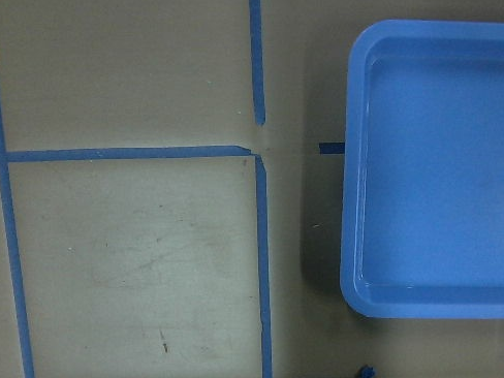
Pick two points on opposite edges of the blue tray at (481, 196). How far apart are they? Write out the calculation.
Physical span ≈ 26.5 cm
Opposite edges: (480, 24), (480, 317)
Span in pixels = 317 − 24 = 293 px
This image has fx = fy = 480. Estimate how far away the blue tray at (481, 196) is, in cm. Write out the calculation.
Depth = focal length × physical span ÷ span in pixels = 480 × 26.5 ÷ 293 = 43.4 cm
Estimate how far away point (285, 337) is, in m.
0.488
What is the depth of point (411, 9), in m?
0.435
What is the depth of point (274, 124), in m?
0.449
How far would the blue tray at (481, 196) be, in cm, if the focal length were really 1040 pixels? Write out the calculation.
Depth = focal length × physical span ÷ span in pixels = 1040 × 26.5 ÷ 293 = 94.1 cm
